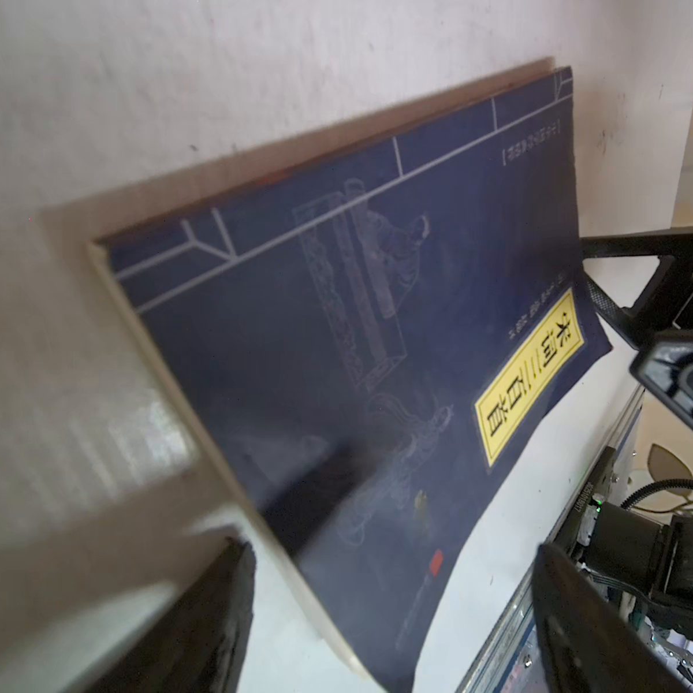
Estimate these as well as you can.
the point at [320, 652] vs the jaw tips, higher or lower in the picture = lower
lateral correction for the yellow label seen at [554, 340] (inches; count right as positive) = +3
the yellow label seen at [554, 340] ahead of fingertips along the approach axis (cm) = 11
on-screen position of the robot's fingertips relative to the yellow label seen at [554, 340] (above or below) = below
